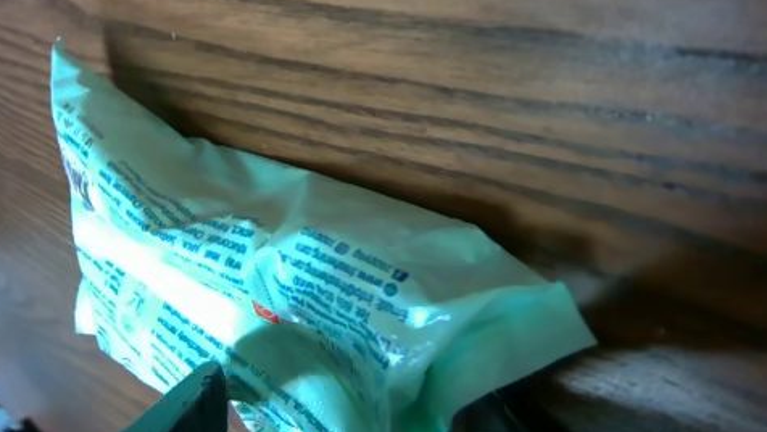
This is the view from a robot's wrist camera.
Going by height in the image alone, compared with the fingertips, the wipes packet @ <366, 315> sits higher.
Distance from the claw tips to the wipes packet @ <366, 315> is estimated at 2.3 centimeters.
